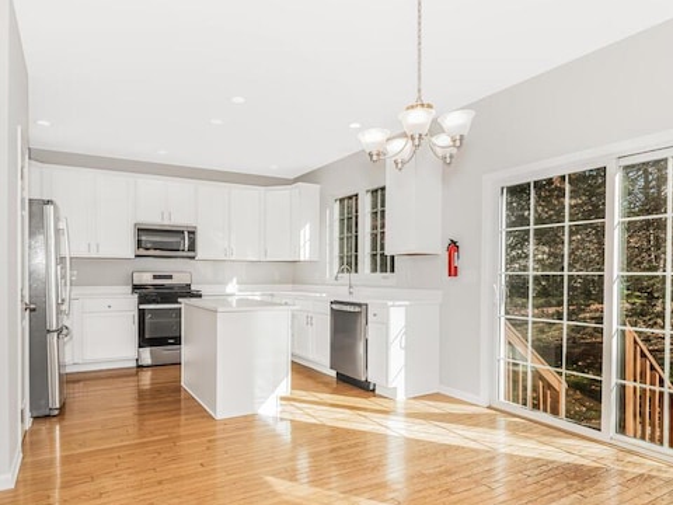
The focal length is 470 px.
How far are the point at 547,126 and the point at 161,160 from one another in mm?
4843

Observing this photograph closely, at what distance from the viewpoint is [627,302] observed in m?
3.27

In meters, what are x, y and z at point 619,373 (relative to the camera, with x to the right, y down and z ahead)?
(1.96, 0.85, 3.30)

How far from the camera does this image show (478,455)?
9.92 ft

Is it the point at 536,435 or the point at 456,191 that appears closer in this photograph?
the point at 536,435

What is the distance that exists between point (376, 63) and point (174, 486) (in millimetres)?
3180

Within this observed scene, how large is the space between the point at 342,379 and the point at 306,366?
90cm

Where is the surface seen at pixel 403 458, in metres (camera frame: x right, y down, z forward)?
(0.43, 1.33, 2.95)

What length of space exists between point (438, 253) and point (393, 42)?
2059 mm

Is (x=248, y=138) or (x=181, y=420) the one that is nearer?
(x=181, y=420)

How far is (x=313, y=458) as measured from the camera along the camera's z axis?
291 centimetres

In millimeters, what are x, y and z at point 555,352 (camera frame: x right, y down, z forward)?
(1712, 792, 3699)

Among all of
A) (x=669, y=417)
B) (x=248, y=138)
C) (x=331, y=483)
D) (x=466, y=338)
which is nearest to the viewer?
(x=331, y=483)

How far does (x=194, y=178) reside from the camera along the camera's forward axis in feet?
22.2

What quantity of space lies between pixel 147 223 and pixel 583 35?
505cm

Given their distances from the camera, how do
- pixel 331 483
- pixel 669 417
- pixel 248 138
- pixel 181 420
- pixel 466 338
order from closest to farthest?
1. pixel 331 483
2. pixel 669 417
3. pixel 181 420
4. pixel 466 338
5. pixel 248 138

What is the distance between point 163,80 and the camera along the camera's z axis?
389 cm

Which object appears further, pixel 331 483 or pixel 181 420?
pixel 181 420

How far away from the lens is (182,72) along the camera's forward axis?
3.74 m

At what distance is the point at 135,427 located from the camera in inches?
135

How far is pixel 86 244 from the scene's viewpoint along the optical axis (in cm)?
564

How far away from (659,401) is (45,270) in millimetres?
4492

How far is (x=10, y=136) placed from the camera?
2611mm
